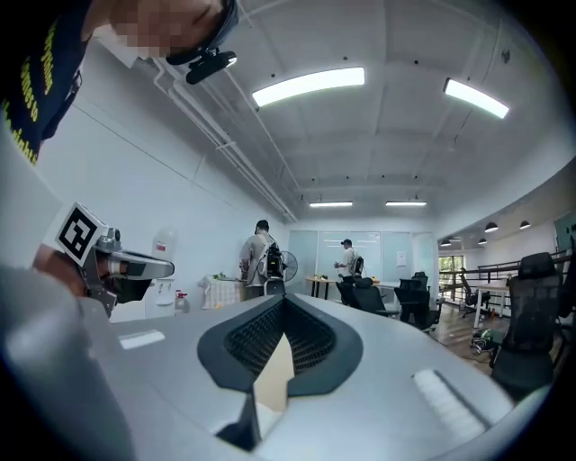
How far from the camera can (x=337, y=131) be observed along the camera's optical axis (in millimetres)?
2322

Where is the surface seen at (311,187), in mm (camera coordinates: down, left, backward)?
(-1244, -762, -4076)

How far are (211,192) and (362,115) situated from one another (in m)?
3.075

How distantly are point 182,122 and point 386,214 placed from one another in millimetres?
5756

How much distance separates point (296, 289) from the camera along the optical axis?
438.9cm

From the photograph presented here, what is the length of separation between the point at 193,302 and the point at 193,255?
77.2 cm

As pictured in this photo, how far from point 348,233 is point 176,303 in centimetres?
470.8

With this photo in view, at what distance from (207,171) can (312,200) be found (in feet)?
12.147

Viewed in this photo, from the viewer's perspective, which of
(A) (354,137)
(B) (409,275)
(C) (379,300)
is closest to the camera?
(C) (379,300)

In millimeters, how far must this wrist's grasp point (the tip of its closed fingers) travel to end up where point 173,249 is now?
1879

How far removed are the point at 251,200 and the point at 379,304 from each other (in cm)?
326.9

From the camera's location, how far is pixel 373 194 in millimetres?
4024

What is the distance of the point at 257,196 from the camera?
353.1 cm

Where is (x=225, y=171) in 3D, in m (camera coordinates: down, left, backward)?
(-1.117, 1.227, -2.446)

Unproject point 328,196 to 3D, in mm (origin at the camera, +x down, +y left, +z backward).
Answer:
(-1093, -1465, -4591)

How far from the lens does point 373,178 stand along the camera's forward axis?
3.464 metres

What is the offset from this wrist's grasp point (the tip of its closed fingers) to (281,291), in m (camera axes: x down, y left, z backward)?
(0.674, 0.062, -1.358)

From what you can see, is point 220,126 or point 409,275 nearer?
point 220,126

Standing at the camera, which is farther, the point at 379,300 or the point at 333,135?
the point at 333,135

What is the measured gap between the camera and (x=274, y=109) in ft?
6.630

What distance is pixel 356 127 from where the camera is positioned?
214.0 centimetres

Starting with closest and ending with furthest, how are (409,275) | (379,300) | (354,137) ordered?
1. (379,300)
2. (354,137)
3. (409,275)

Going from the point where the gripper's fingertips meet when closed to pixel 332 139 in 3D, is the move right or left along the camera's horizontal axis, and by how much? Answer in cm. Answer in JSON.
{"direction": "right", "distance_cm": 97.8}

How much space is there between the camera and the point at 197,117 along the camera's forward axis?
1.296 meters

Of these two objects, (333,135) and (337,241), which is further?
(337,241)

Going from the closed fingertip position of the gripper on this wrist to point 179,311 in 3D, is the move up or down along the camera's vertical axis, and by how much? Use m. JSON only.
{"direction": "down", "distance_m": 1.058}

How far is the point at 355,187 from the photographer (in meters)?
3.656
